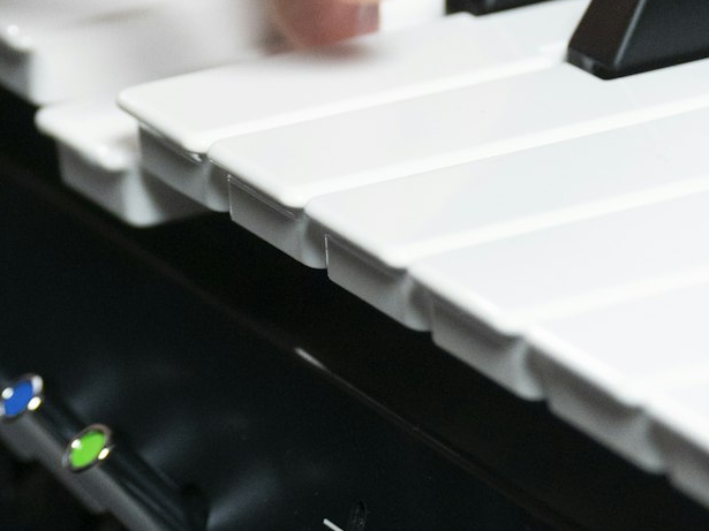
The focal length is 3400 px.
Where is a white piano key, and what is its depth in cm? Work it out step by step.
Pixel: (331, 85)
Edge pixels: (142, 138), (580, 12)
Span in the image = sqrt((580 - 142)^2 + (138 - 12)^2) = 456 px
Physical span: about 4.6 cm
Depth = focal length * physical span / span in the image = 3400 * 4.6 / 456 = 34.3 cm
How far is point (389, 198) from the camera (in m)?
0.32
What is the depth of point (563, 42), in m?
0.35
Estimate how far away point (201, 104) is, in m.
0.34
